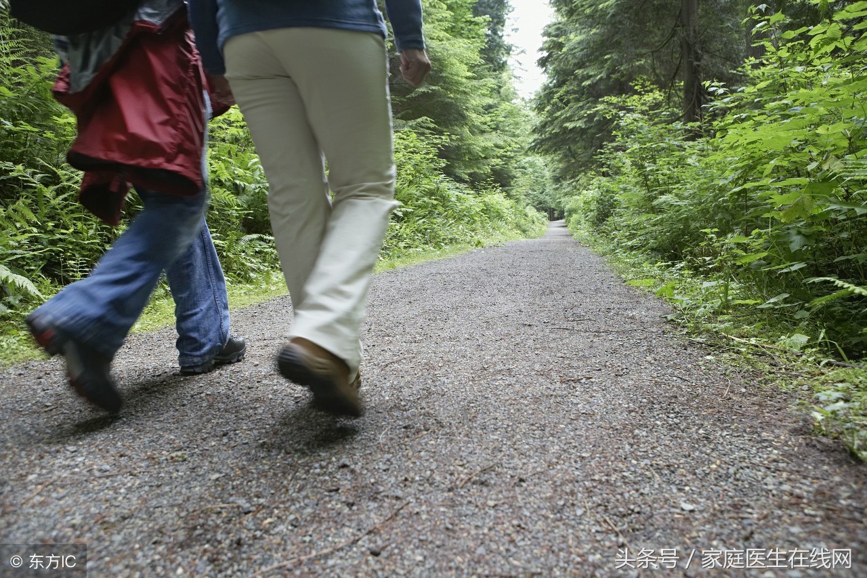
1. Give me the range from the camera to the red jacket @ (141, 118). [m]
1.242
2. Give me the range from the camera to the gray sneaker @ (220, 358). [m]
1.764
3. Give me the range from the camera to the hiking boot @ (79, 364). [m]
1.174
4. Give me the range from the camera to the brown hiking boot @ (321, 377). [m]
1.093
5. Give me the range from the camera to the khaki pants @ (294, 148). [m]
1.271
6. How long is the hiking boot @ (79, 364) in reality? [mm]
275
